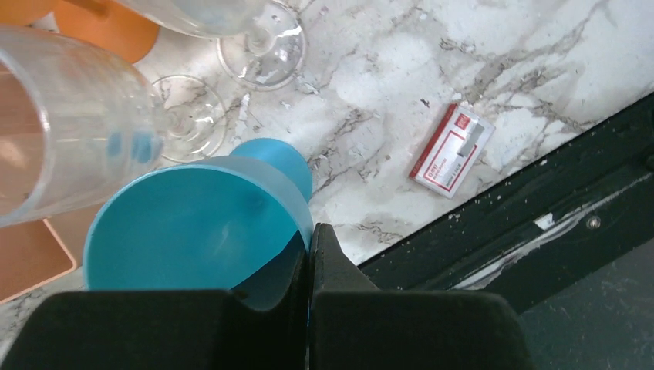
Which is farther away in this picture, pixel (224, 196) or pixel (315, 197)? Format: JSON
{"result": "pixel (315, 197)"}
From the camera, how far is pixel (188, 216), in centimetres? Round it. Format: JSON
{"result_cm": 16}
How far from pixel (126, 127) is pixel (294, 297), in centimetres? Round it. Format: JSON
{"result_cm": 10}
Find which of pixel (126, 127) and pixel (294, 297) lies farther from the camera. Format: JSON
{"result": "pixel (126, 127)"}
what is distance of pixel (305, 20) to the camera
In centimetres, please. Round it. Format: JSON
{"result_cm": 25}
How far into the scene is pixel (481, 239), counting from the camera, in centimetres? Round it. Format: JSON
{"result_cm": 30}
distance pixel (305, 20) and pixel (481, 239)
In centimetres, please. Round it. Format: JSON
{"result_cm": 24}
